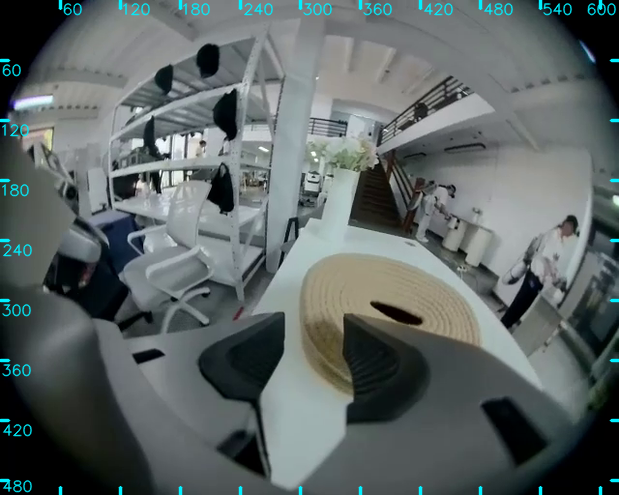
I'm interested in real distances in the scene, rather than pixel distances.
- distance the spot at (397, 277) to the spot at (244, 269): 122 cm
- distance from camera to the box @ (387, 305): 14 cm
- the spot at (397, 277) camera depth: 16 cm
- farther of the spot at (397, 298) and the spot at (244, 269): The spot at (244, 269)
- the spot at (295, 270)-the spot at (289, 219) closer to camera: The spot at (295, 270)
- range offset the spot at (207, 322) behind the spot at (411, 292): 63 cm
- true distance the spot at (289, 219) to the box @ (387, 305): 112 cm
